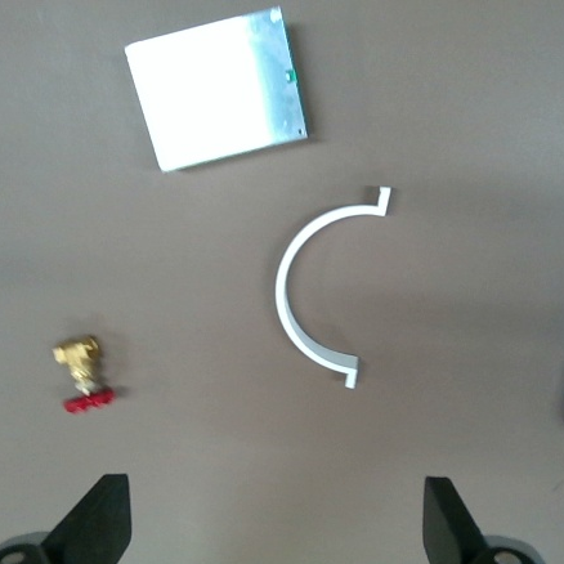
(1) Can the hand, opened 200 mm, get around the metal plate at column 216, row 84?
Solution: Yep
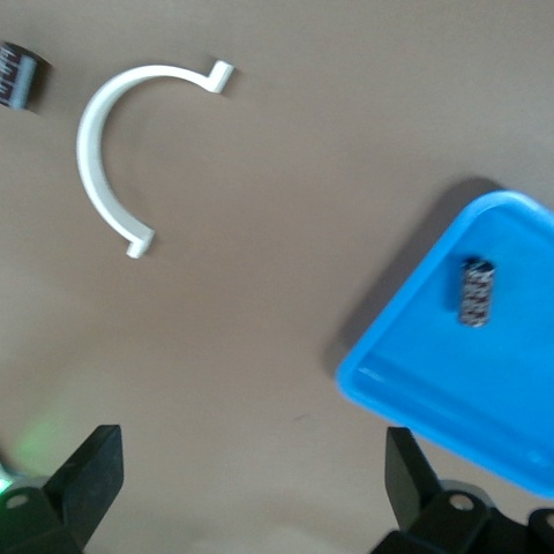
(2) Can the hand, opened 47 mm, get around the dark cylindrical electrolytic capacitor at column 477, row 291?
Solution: Yep
